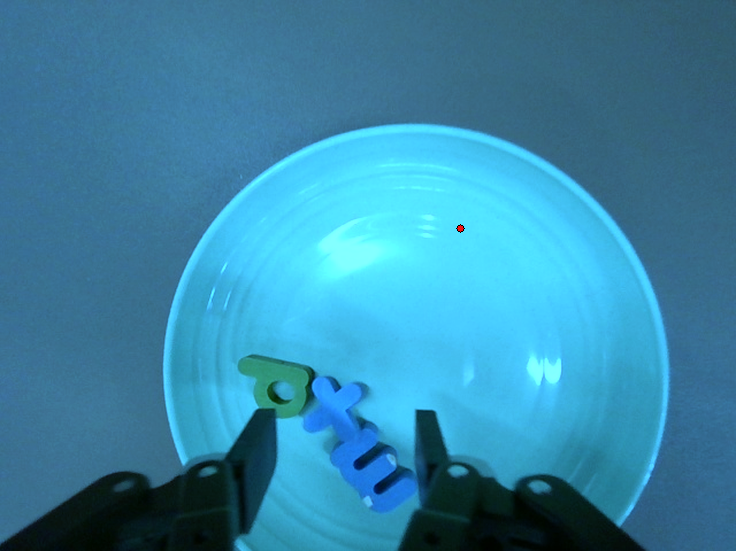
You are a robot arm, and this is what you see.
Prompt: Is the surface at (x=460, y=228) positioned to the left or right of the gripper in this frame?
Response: right

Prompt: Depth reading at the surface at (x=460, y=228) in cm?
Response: about 19.4 cm

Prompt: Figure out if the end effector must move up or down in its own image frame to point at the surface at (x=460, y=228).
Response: up

